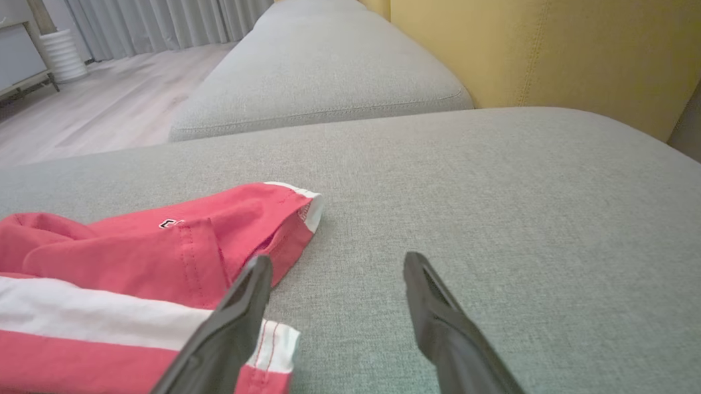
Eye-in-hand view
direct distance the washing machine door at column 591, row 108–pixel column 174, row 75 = No washing machine door in view
spatial distance pixel column 261, row 132 to pixel column 578, row 193 = 31 centimeters
more remote of pixel column 449, row 373 and pixel column 297, row 86 = Pixel column 297, row 86
pixel of the garment = column 107, row 272
